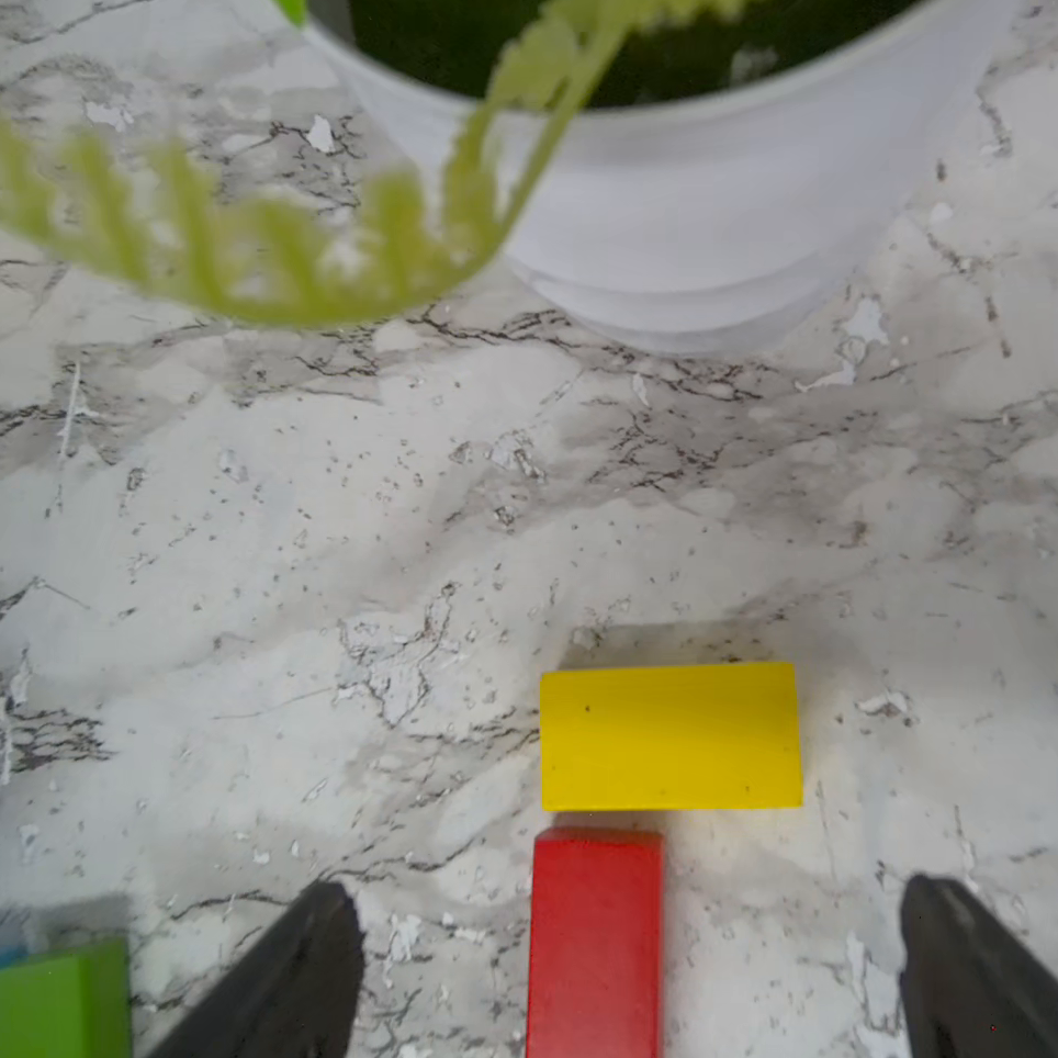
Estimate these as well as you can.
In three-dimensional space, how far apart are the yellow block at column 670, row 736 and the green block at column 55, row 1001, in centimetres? Approximately 16.6 cm.
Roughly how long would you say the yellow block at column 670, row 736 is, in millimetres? It comes to about 59 mm.
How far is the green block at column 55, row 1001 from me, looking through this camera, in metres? It's about 0.183 m away.
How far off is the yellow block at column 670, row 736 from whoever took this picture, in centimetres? Somewhere near 17.0 cm.
